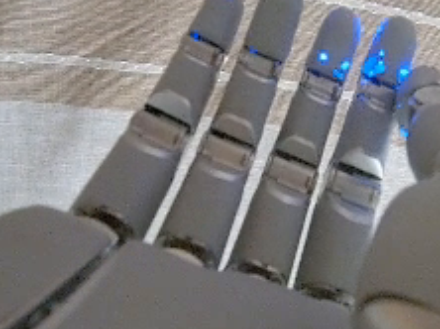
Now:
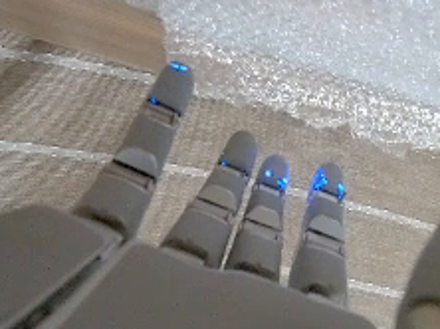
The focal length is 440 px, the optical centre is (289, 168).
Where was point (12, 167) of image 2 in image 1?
out of view
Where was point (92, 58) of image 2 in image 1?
out of view
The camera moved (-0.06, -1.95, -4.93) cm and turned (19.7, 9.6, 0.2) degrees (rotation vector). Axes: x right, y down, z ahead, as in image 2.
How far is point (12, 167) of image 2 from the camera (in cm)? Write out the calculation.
Same point in image 1: out of view, so can't triangulate
Depth by eye ≈ 55.3 cm
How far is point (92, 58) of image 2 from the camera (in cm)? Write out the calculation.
Same point in image 1: out of view, so can't triangulate
Depth by eye ≈ 57.3 cm
